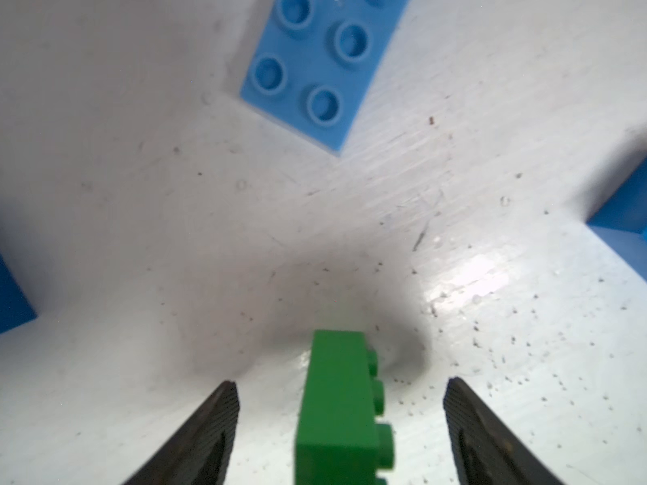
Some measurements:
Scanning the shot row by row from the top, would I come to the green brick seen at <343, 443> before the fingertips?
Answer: No.
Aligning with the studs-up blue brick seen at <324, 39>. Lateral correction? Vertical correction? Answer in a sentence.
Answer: Getting the TCP in line with the studs-up blue brick seen at <324, 39> takes 0.004 m to the left and 0.100 m up.
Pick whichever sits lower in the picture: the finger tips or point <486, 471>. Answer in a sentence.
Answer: Point <486, 471> is lower in the picture.
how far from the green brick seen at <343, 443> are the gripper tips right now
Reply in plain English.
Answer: Straight-line range from the fingertips to the green brick seen at <343, 443>: 0.035 m.
